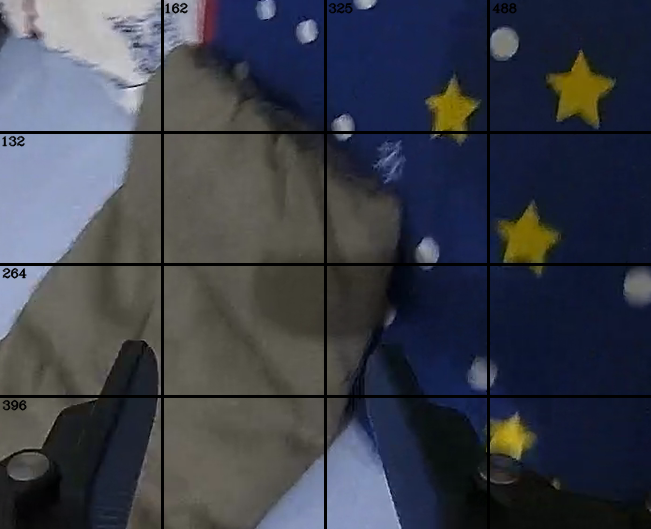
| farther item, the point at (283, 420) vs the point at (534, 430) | The point at (283, 420) |
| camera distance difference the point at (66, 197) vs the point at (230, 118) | 12 cm |
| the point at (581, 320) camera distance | 14 cm |
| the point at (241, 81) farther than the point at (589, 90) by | 8 cm |
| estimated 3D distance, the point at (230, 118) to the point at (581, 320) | 13 cm |
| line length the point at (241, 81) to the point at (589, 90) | 13 cm |
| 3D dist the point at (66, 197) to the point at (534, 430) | 28 cm |
